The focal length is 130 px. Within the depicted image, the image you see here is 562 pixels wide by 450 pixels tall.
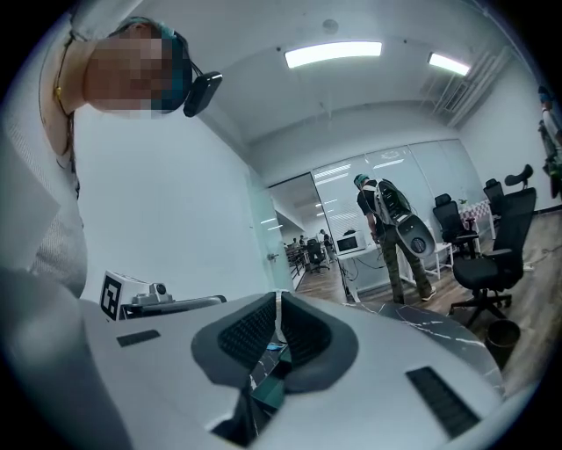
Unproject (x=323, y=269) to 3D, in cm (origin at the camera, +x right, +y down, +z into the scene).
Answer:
(156.4, 148.3, 453.0)

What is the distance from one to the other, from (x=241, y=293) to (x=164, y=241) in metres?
0.747

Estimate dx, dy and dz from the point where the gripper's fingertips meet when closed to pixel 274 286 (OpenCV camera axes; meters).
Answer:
(-0.064, 0.686, 1.507)

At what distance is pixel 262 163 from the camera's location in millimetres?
2573

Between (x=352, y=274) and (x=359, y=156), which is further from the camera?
(x=359, y=156)

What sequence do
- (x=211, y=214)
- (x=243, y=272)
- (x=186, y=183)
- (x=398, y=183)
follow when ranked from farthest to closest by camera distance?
(x=398, y=183) → (x=243, y=272) → (x=211, y=214) → (x=186, y=183)

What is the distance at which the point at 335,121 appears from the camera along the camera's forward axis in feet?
7.230

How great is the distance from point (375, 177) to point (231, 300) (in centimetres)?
276.4

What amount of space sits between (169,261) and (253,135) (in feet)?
8.860

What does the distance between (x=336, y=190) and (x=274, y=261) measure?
1.617 meters

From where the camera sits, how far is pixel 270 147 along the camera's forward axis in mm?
2542

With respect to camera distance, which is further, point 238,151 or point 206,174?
point 238,151

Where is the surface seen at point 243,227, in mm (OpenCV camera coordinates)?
(-398, -10, 1425)

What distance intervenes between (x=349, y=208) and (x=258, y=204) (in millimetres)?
1513

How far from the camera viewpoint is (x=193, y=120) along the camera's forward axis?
0.946 meters

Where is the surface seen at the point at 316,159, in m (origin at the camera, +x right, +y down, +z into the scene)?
(0.691, -1.297, 2.302)

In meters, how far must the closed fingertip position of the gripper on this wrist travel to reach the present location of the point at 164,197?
0.873

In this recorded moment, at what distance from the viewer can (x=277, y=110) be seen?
6.200 ft

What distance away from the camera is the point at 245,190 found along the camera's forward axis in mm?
1715

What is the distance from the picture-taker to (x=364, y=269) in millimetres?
1610

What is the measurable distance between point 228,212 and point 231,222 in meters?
0.108

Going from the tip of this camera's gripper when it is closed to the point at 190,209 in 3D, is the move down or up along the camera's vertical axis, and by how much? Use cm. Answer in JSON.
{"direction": "up", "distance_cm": 17.9}

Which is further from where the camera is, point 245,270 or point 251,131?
point 251,131

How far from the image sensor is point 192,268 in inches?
27.63

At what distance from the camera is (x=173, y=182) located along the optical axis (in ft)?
2.286

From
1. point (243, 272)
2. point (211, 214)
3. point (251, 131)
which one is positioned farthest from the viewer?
point (251, 131)

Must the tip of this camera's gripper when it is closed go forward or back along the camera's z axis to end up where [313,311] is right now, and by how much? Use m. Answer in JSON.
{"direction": "back", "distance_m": 0.032}
